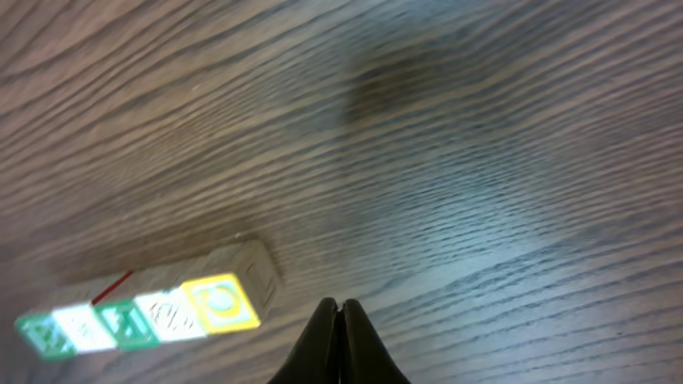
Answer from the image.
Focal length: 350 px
The spot at x=536, y=80 is how far from the camera? (in cm) A rough figure will do. Say it as you would aloud.
twelve centimetres
I want to know how far the spot at x=536, y=80 is from the spot at x=228, y=241. (in cm) A rough figure will do. Say it as you would aloud.
fifteen centimetres
Which object has the greater depth, the spot at x=594, y=281 or the spot at x=228, y=241?
the spot at x=228, y=241
What's the depth of the spot at x=78, y=63 in this frame? (in cm) A rough figure will do. Say it as you would aloud.
sixteen centimetres
From this vantage point, how far off is the spot at x=343, y=134? (in cm) A rough figure will do. Say it as you would aloud.
fourteen centimetres
